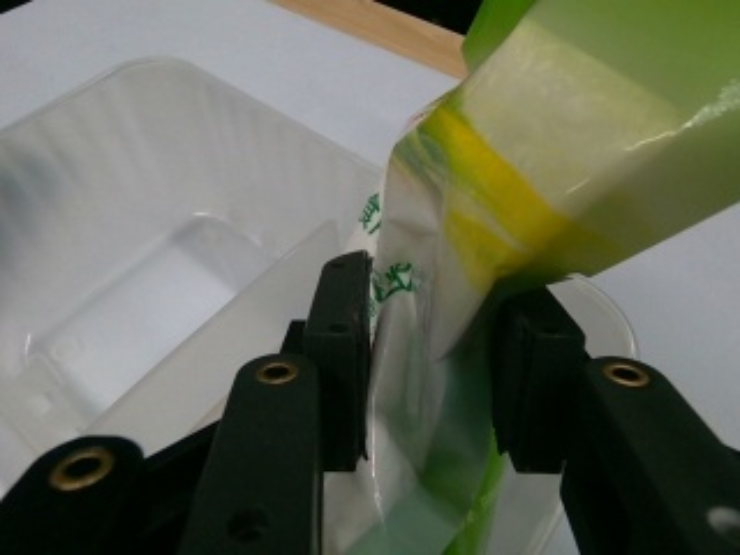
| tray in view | Y |
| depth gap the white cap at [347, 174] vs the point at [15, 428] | no white cap in this image |
